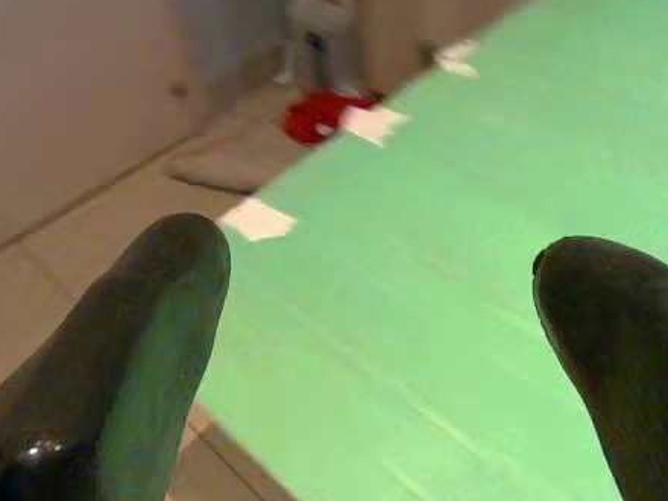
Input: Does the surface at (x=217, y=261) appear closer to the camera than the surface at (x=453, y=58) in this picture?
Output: yes
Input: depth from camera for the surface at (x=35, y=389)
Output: 6.2cm
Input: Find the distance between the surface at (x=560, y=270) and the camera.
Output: 9.6cm
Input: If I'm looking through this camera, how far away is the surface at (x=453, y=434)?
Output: 31.4cm
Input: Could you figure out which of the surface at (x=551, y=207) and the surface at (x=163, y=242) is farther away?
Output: the surface at (x=551, y=207)
